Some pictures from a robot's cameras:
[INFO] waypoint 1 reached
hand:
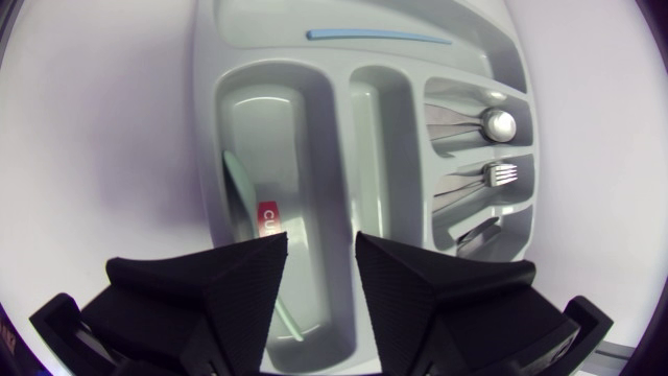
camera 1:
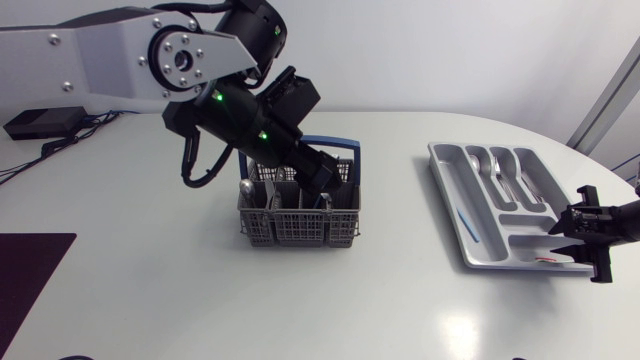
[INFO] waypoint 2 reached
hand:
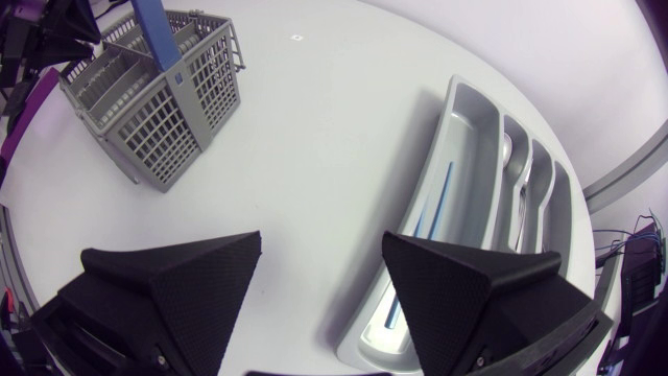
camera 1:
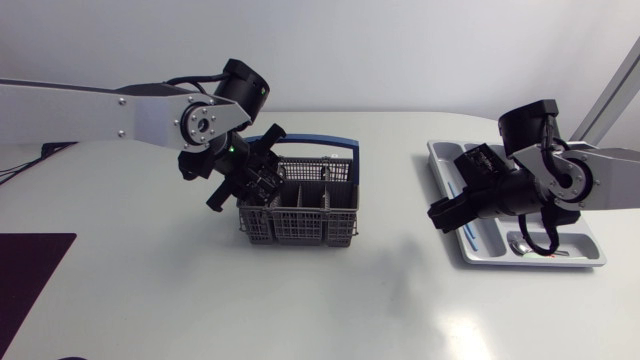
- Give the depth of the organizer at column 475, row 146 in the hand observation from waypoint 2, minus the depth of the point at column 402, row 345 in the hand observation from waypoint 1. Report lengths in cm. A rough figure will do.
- 22 cm.
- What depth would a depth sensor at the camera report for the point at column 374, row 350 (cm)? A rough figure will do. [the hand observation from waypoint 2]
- About 17 cm.
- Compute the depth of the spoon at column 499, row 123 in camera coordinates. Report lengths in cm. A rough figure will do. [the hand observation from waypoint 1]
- About 22 cm.
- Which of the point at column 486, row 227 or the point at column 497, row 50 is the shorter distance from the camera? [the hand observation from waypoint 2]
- The point at column 486, row 227.
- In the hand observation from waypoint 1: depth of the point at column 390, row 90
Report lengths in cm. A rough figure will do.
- About 14 cm.
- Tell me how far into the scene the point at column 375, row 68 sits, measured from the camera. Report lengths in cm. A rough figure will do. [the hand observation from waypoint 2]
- About 33 cm.
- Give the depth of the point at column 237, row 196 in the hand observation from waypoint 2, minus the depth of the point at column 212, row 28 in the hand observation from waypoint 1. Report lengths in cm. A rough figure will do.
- 13 cm.
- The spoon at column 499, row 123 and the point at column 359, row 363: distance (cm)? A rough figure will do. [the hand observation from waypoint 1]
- About 29 cm.
